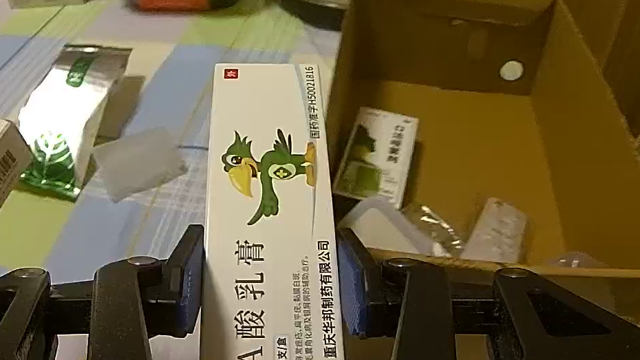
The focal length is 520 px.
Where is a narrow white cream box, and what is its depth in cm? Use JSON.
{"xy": [270, 325], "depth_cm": 11.9}
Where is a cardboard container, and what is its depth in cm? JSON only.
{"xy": [545, 141], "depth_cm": 46.5}
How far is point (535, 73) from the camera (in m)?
0.51
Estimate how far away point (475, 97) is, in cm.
53.3
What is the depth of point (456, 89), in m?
0.54
